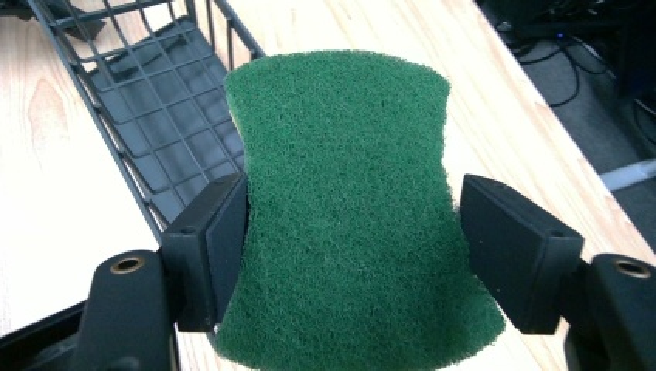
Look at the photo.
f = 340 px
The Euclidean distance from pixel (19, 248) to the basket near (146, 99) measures 12 centimeters.
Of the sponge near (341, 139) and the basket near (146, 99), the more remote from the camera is the basket.
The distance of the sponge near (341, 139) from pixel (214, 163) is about 15 centimeters.
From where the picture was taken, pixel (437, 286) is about 9 centimeters away.
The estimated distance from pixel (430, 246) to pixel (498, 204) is 2 centimeters.
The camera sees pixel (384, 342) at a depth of 9 centimeters.
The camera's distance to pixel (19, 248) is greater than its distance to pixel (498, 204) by 13 centimeters.
